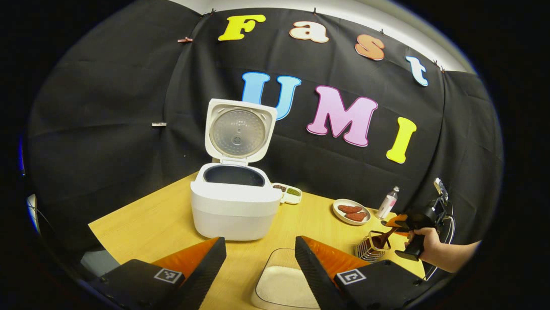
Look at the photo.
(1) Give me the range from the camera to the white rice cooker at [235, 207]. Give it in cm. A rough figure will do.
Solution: ~33 centimeters
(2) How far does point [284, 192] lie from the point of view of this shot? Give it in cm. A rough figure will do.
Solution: ~72 centimeters
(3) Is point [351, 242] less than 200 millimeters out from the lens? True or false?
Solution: false
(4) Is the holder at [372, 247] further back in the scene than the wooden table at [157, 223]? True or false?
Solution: false
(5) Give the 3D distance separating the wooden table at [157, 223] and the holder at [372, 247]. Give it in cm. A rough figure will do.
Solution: ~64 centimeters
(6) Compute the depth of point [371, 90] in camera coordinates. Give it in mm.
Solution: ~722 millimeters
